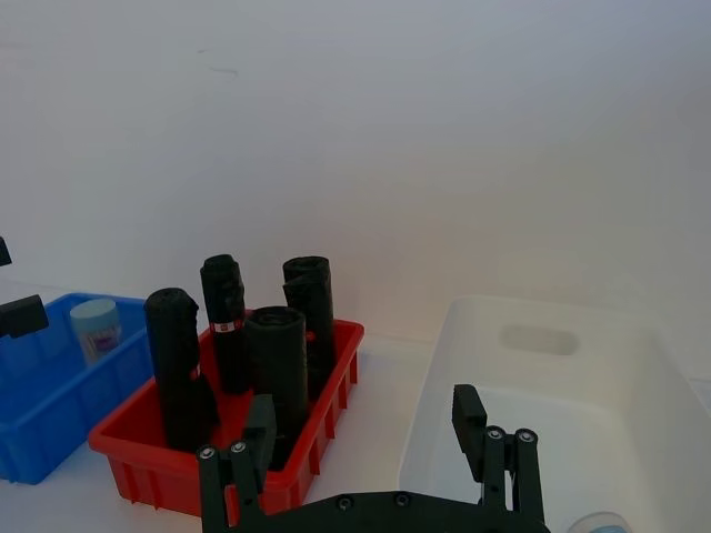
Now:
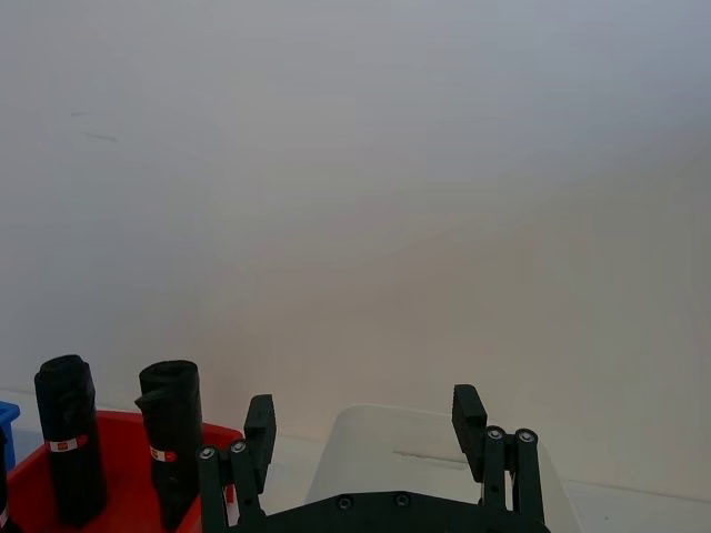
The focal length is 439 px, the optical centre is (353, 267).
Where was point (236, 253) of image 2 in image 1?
[348, 169]
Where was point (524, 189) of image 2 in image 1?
[639, 81]
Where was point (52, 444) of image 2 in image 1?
[217, 326]
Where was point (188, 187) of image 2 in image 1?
[304, 110]
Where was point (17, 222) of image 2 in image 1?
[159, 156]
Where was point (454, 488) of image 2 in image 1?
[561, 373]
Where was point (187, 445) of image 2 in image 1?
[323, 328]
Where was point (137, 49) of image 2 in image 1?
out of view
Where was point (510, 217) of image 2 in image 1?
[621, 112]
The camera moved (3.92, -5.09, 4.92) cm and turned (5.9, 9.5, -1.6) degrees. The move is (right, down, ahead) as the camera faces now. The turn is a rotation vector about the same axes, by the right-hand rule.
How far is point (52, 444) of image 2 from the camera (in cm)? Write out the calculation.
Same point in image 1: (217, 326)
Lens distortion: small
Without the rotation = (217, 326) rotated by (-5.9, -9.5, 1.6) degrees = (126, 374)
Parallax in x = 126 − 52 = 74 px
Pixels from centre = 126 − 353 = -227 px
Depth = (focal length × move right − pixels from centre × move ahead) ÷ parallax = (439 × 3.92 − (-227) × 4.92) ÷ 74 = (1720.88 − (-1116.84)) ÷ 74 = 2837.72 ÷ 74 = 38.3 cm
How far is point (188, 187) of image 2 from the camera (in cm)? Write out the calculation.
Same point in image 1: (304, 110)
Lens distortion: small
Without the rotation = (304, 110) rotated by (-5.9, -9.5, 1.6) degrees = (235, 153)
Parallax in x = 235 − 188 = 47 px
Pixels from centre = 235 − 353 = -118 px
Depth = (focal length × move right − pixels from centre × move ahead) ÷ parallax = (439 × 3.92 − (-118) × 4.92) ÷ 47 = (1720.88 − (-580.56)) ÷ 47 = 2301.44 ÷ 47 = 49.0 cm
